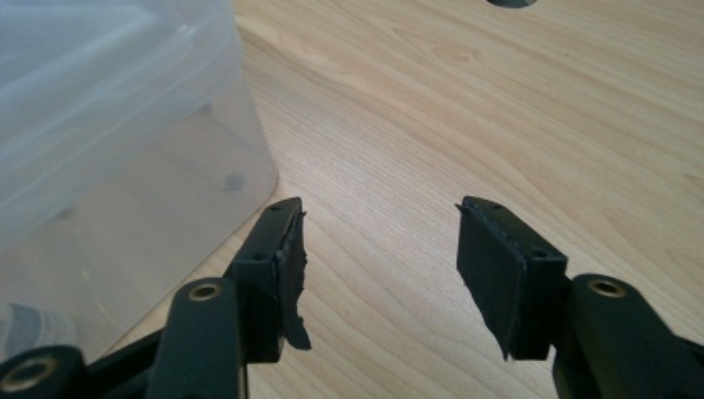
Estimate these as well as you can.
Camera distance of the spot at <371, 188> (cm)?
22 centimetres
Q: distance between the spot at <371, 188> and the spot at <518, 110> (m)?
0.12 metres
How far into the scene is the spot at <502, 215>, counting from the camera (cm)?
9 centimetres
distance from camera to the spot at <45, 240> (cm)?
12 centimetres
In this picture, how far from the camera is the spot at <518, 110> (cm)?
24 centimetres
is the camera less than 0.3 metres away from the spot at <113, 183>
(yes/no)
yes
